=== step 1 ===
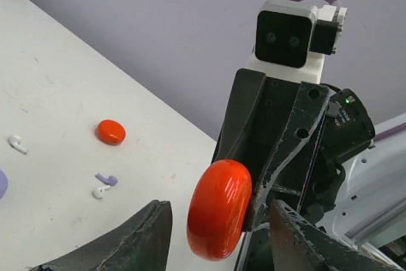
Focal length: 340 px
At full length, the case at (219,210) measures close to 5cm.
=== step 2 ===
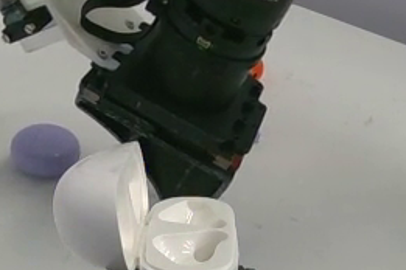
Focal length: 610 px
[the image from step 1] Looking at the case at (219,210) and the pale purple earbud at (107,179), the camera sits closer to the case.
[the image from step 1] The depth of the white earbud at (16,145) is 46cm.
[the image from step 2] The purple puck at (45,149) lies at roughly 43cm from the camera.
